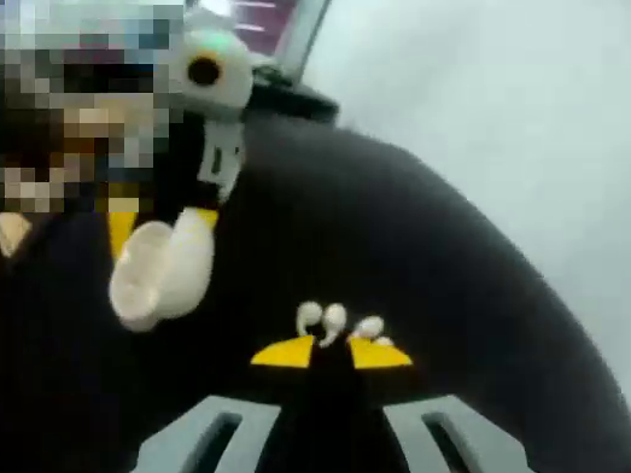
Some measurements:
Query: What's the depth of the screen near (x=262, y=12) in this frame in meters?
Result: approximately 0.486 metres
Query: What's the distance from my viewpoint to the point at (x=151, y=190) in meters?
Result: approximately 0.134 metres
Query: I want to know how far the point at (x=162, y=122) is from the camera. (Unit: meters)
Result: approximately 0.145 metres
Query: At what distance from the camera does the point at (x=186, y=246) appear in meters?
Result: approximately 0.108 metres
